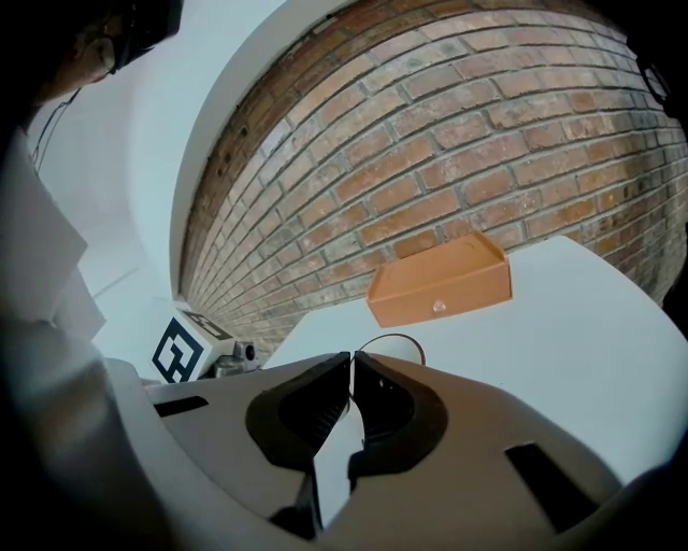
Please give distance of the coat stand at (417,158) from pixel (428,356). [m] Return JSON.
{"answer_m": null}
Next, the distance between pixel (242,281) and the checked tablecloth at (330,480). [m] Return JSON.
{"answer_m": null}
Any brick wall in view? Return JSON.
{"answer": true}
